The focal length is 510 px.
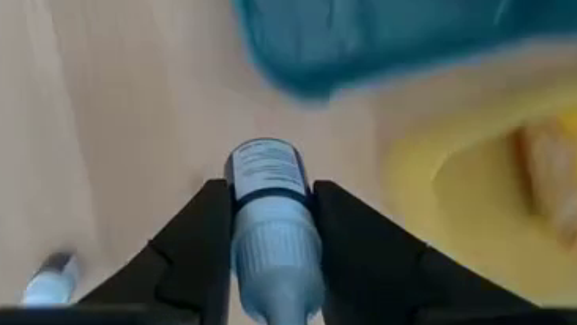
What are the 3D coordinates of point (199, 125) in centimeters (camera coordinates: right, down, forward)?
(-4.3, -1.8, 24.1)

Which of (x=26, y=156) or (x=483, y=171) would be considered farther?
(x=483, y=171)

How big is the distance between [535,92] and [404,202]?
0.283 feet

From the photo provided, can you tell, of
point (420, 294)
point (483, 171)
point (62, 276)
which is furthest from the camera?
point (483, 171)

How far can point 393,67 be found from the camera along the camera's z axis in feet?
0.753

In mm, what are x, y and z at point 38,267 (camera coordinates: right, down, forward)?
(-120, 51, 238)

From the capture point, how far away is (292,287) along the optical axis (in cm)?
8.4

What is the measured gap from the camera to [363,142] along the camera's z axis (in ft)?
0.850

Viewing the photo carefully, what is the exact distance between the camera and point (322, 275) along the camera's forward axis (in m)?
0.092

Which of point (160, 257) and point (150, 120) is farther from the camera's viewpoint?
point (150, 120)

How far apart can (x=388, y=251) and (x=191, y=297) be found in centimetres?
3.0

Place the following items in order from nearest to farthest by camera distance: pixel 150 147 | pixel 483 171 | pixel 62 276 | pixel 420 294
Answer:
pixel 420 294, pixel 62 276, pixel 150 147, pixel 483 171

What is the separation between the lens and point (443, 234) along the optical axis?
0.903 ft

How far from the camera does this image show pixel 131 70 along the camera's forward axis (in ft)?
0.757

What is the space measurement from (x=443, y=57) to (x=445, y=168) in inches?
2.62

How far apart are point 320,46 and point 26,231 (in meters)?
0.165

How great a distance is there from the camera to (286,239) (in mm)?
88

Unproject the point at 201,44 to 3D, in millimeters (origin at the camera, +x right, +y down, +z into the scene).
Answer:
(-41, -55, 235)

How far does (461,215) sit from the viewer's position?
27.5 centimetres

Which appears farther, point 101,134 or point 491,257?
point 491,257

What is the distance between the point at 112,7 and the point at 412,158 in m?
0.163

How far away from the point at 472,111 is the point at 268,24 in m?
0.112

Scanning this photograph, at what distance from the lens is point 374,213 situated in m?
0.090
